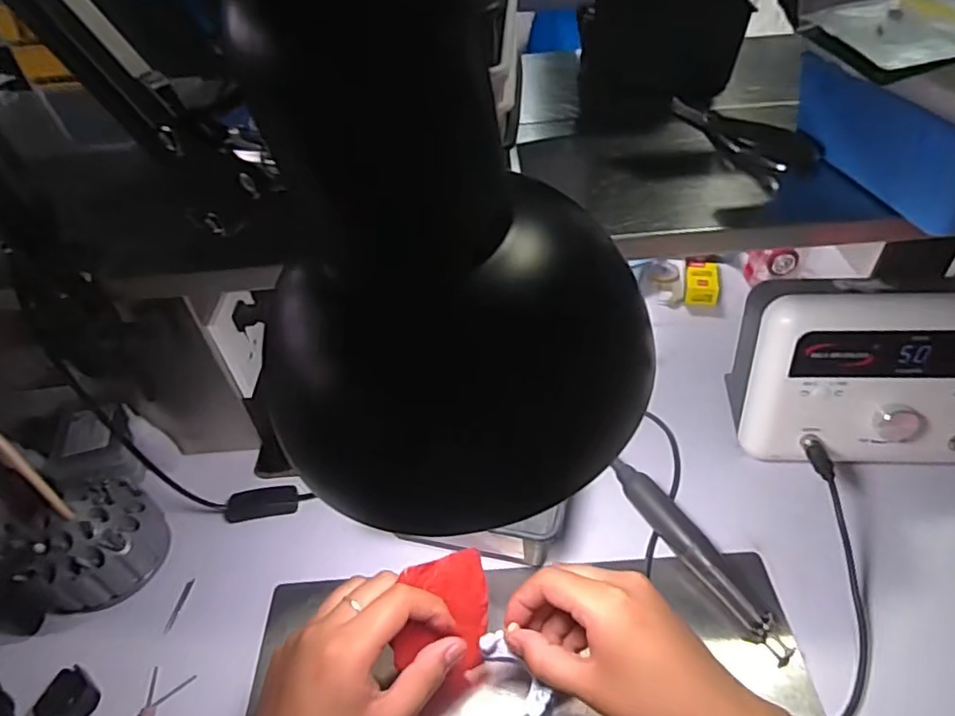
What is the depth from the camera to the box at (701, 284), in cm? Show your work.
Edges: (701, 261), (701, 307)
Physical span across the line of sight ≈ 5.5 cm
Apparent span = 307 - 261 = 46 px
Focal length ≈ 590 px
Depth = focal length * physical span / apparent span = 590 * 5.5 / 46 = 70.5 cm
